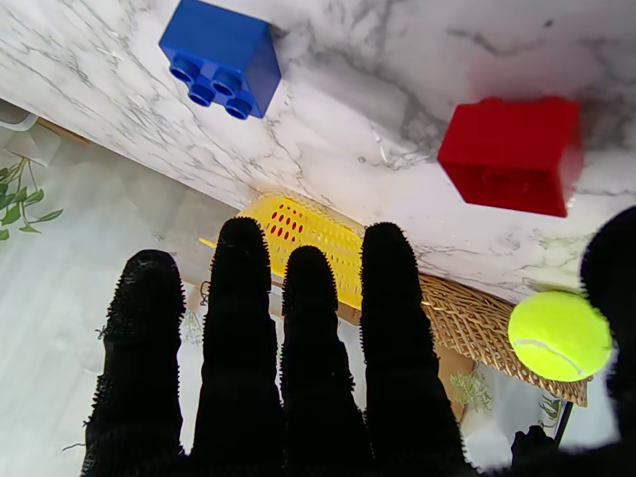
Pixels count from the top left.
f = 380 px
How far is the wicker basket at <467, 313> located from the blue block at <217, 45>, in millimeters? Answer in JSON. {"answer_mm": 382}
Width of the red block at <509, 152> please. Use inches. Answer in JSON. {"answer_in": 1.5}
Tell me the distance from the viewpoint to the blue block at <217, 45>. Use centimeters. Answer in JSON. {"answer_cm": 11.9}
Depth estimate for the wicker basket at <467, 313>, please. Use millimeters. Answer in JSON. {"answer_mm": 412}
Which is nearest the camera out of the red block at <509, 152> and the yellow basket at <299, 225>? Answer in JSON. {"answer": "red block"}
